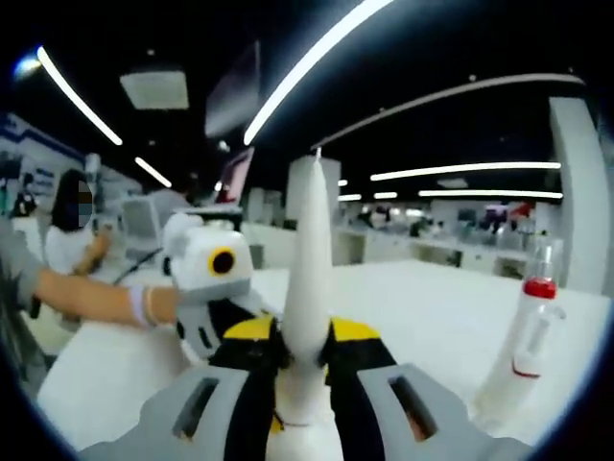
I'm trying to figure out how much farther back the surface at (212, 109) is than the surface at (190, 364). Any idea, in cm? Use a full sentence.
Along the optical axis, the surface at (212, 109) is offset behind the surface at (190, 364) by 75.5 cm.
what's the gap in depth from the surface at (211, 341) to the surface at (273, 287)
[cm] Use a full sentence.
With the surface at (211, 341) set to zero depth, the surface at (273, 287) sits at 34.0 cm.
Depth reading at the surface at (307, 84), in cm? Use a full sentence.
The distance between the lens and the surface at (307, 84) is 253.1 cm.
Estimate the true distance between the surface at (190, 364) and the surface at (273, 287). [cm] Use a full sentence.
The estimated distance from the surface at (273, 287) to the surface at (190, 364) is 31.2 cm.
